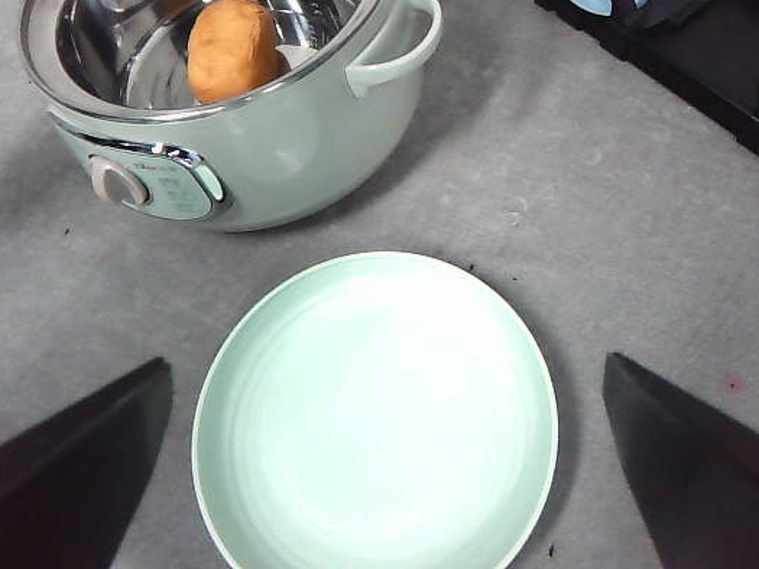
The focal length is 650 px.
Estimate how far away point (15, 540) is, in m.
0.078
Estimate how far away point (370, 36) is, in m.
0.362
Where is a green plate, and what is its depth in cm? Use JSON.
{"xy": [373, 432], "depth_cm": 36.8}
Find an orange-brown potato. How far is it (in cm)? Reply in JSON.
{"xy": [233, 38], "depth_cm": 41.9}
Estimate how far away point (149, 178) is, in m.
0.373
